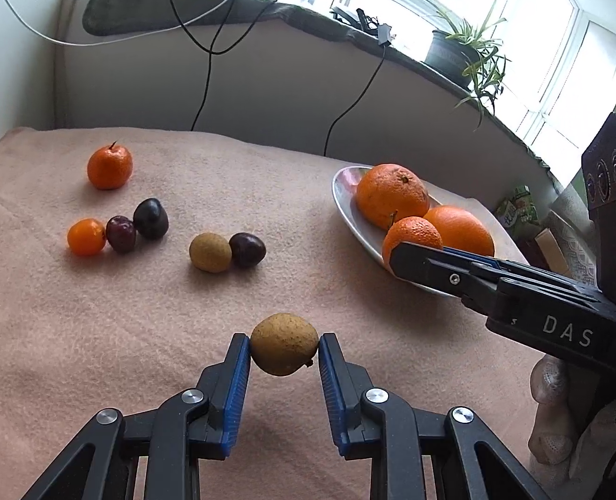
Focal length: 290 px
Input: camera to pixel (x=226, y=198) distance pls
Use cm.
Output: Close to 23.6 centimetres.
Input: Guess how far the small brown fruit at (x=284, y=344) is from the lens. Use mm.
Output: 109 millimetres.
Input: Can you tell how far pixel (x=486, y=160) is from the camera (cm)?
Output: Roughly 65.3 centimetres.
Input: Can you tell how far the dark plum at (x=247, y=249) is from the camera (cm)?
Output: Roughly 18.2 centimetres.
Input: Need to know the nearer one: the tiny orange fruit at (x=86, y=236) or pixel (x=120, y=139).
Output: The tiny orange fruit at (x=86, y=236) is nearer the lens.
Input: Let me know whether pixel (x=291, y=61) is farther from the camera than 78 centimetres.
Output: no
